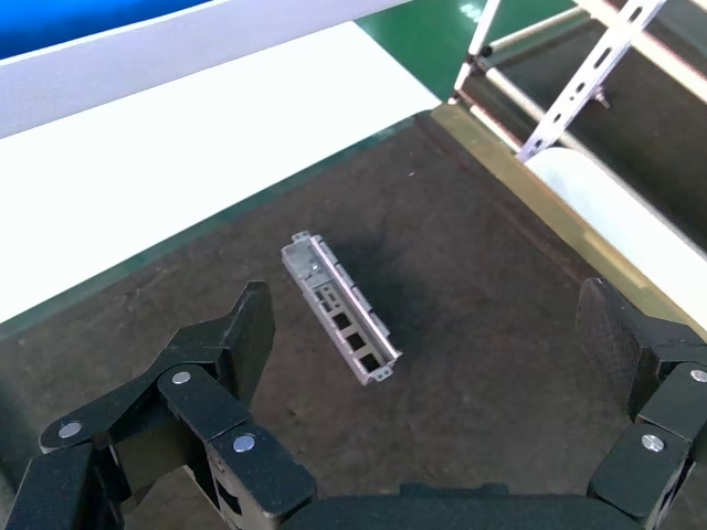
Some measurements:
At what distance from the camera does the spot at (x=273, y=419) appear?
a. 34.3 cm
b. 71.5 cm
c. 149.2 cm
a.
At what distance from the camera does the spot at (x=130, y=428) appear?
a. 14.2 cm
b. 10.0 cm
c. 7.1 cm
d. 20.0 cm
b.
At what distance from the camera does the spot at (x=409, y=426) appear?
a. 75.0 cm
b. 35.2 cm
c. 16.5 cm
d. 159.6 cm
b.
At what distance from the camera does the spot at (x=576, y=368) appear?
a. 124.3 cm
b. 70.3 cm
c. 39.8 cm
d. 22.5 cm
c.
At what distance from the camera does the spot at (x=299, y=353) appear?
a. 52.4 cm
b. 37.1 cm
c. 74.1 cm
b.
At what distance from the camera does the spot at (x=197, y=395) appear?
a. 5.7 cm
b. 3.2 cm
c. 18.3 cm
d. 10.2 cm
d.
